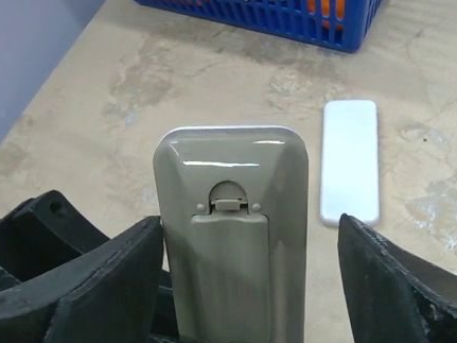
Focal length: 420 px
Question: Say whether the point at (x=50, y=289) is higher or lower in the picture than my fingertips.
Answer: lower

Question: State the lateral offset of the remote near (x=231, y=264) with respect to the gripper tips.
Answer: left 0.5 cm

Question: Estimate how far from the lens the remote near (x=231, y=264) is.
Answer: 13.7 cm

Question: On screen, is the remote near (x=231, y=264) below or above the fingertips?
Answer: below

